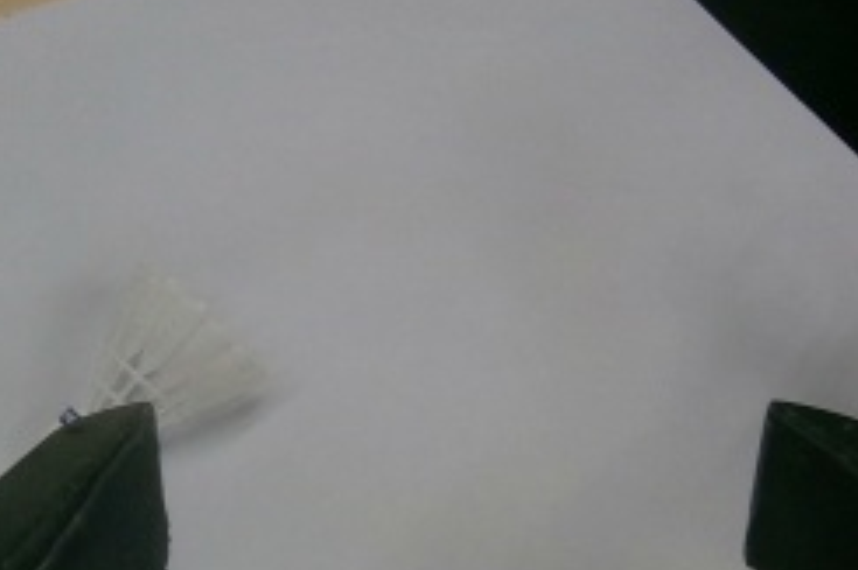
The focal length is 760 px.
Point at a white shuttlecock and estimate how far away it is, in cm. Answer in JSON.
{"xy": [173, 361], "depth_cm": 30.5}
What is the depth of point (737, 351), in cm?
39.8
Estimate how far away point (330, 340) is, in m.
0.330
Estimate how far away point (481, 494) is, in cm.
32.4
